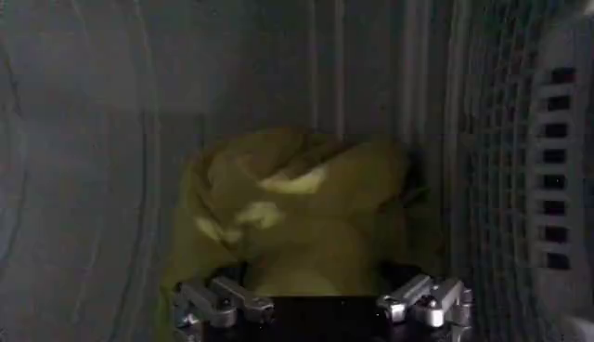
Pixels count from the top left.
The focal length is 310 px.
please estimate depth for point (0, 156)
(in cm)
Roughly 35.4 cm
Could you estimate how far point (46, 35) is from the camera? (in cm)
Roughly 33.2 cm
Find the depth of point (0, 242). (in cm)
Roughly 36.3 cm
